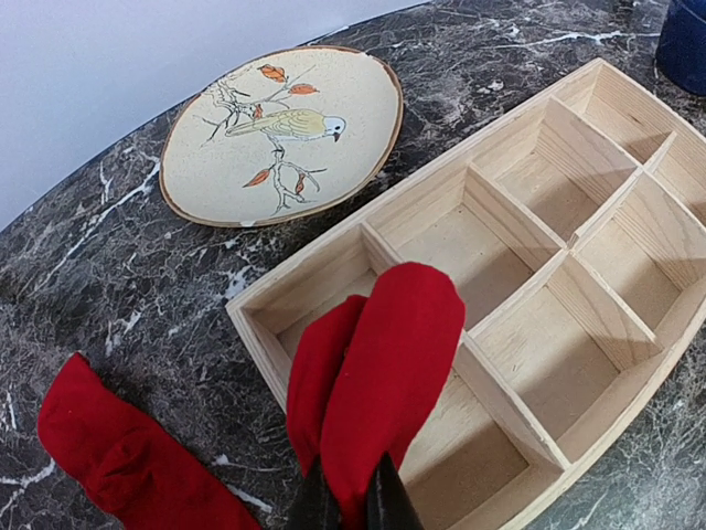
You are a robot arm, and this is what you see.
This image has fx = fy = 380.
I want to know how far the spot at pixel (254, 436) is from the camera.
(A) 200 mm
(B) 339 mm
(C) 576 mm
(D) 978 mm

A

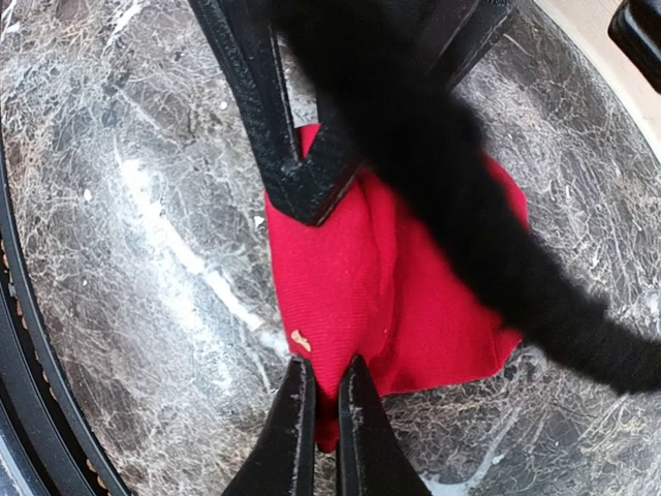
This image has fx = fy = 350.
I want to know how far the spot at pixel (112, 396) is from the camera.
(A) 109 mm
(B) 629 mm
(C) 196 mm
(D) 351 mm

A

